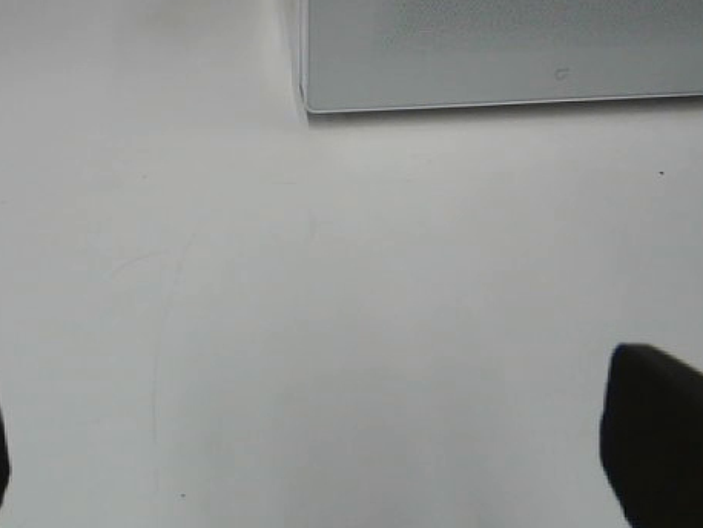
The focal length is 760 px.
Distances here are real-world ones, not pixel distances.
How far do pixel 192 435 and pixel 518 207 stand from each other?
0.250m

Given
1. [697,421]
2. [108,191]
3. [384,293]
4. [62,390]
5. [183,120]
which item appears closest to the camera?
[697,421]

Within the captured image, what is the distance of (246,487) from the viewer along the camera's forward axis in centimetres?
37.6

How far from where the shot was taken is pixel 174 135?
522 mm

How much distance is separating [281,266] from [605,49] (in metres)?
0.260

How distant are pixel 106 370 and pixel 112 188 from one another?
0.136 meters

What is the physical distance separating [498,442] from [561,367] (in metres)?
0.060

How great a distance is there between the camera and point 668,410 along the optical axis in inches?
4.19

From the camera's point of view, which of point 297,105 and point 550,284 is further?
point 297,105

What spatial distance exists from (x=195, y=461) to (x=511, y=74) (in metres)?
0.324

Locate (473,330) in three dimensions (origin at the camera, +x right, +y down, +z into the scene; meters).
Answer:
(0.069, 0.038, 0.439)

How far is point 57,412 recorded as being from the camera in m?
0.393

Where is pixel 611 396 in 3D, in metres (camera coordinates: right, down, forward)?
(0.041, 0.021, 0.123)

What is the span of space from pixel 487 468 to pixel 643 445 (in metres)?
0.288

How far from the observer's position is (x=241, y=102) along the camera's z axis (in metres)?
0.547

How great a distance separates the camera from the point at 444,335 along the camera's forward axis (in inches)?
17.15

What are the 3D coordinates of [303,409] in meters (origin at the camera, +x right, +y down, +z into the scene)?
(-0.026, 0.077, 0.403)

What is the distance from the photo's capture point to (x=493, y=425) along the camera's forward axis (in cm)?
40.4

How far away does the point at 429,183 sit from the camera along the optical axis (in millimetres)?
506

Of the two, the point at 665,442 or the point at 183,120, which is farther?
the point at 183,120

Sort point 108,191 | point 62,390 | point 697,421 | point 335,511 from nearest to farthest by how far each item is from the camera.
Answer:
point 697,421
point 335,511
point 62,390
point 108,191

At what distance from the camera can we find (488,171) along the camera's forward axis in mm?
516

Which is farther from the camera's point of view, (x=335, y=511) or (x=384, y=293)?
(x=384, y=293)
